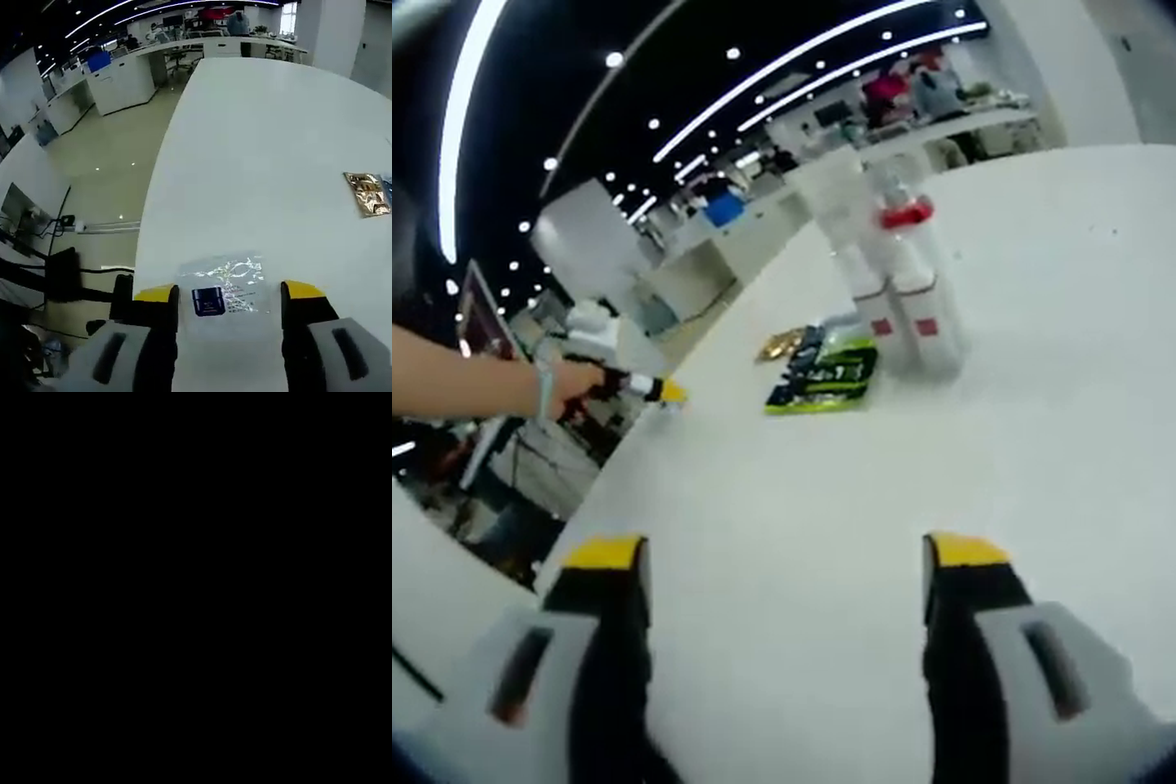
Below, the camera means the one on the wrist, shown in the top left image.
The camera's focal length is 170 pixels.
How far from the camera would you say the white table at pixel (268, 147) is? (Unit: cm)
19.1 cm
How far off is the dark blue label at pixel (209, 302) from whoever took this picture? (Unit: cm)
11.1 cm
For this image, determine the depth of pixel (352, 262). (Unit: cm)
9.9 cm
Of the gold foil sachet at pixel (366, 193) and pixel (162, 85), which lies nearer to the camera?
the gold foil sachet at pixel (366, 193)
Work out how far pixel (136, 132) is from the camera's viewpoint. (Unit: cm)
160.9 cm
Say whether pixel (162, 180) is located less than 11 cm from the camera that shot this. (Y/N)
N
